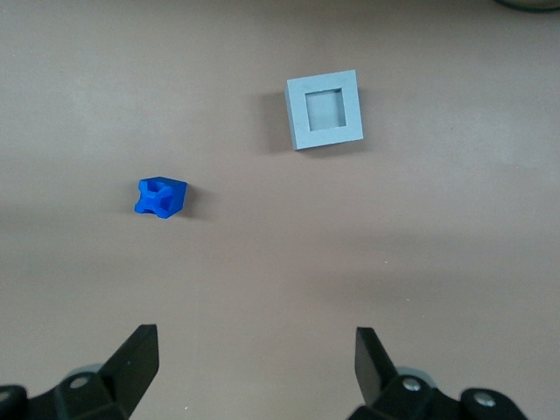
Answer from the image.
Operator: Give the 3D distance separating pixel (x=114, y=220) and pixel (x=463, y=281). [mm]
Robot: 585
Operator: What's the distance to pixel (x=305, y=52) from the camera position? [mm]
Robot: 502
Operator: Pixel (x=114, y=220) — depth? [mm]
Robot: 524
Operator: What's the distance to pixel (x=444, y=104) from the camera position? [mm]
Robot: 527
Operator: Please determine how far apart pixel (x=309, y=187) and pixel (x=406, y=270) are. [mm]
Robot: 218
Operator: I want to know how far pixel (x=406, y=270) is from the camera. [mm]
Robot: 566
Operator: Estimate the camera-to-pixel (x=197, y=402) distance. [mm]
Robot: 580
